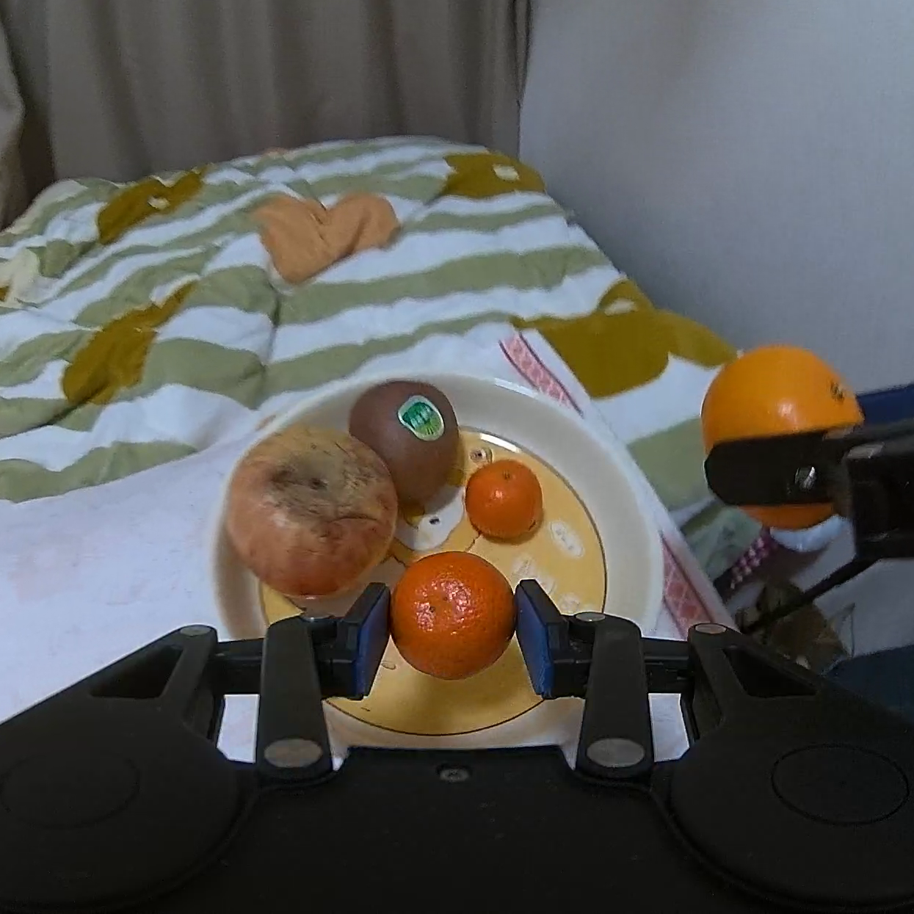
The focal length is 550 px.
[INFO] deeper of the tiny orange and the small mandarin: the tiny orange
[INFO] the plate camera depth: 25 cm
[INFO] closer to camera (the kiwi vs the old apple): the old apple
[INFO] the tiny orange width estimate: 4 cm
